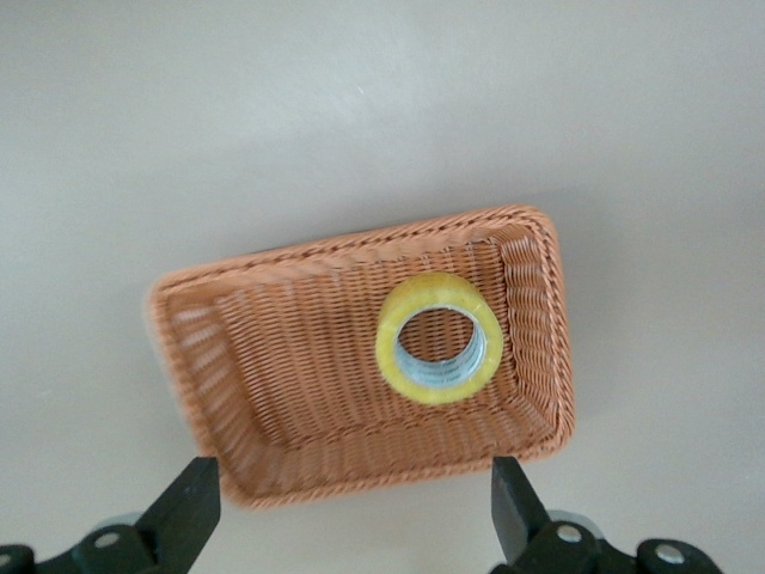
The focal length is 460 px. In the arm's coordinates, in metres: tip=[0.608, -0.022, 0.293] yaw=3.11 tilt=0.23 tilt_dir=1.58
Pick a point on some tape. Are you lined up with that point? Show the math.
Tape: pixel (458, 377)
Where the gripper would land: (371, 265)
Offset right in the picture: about 0.077 m
Offset up in the picture: about -0.097 m
Picture right, in the arm's axes = (cos(yaw), sin(yaw)) = (cos(3.11), sin(3.11)) = (-1.000, 0.032)
Picture up, in the arm's axes = (-sin(yaw), cos(yaw)) = (-0.032, -1.000)
Move = offset right * picture right + offset up * picture up = 0.077 * (-1.000, 0.032) + (-0.097) * (-0.032, -1.000) = (-0.074, 0.099) m
Target = tip + move = (0.608, -0.022) + (-0.074, 0.099) = (0.534, 0.077) m
Length of the move = sqrt((-0.074)^2 + 0.099^2) = 0.124 m
Lined up (within 0.02 m)? 0.124 >= 0.02, so no
